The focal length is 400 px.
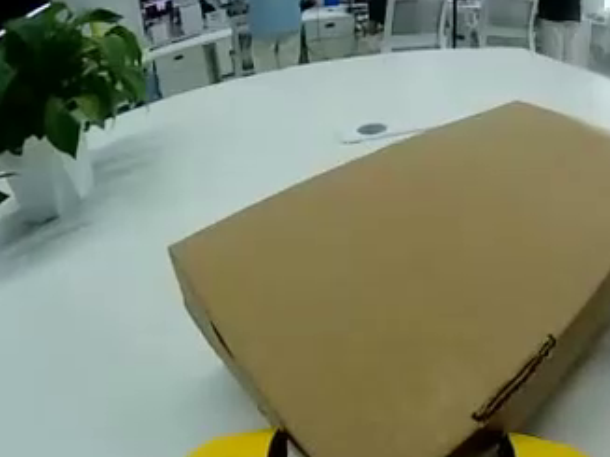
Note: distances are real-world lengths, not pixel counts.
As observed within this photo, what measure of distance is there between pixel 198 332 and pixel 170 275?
82 mm

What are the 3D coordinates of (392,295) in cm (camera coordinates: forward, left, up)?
(12.7, -2.9, -2.2)

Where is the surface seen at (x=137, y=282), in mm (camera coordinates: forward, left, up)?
(332, 154, -45)

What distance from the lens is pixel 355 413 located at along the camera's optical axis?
0.095 m

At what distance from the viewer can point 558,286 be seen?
0.115 meters

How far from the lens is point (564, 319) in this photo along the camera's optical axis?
0.336 ft

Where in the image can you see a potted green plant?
(34, 96)

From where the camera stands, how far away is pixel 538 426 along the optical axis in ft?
0.520

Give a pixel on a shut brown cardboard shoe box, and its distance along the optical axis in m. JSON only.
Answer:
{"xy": [424, 263], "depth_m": 0.136}

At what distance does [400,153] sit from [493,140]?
6.2 cm

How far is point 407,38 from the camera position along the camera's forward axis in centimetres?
228.3

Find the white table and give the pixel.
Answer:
[21,387]

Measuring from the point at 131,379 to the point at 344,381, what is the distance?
203 millimetres

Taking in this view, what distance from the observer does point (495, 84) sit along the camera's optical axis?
2.145 feet

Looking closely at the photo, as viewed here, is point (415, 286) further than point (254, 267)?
No

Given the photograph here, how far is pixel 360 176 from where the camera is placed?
0.198 metres

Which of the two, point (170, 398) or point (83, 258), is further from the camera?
point (83, 258)

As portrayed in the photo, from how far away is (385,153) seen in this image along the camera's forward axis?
21.5 cm

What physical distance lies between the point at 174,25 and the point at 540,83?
5203mm

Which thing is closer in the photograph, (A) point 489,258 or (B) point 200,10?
(A) point 489,258
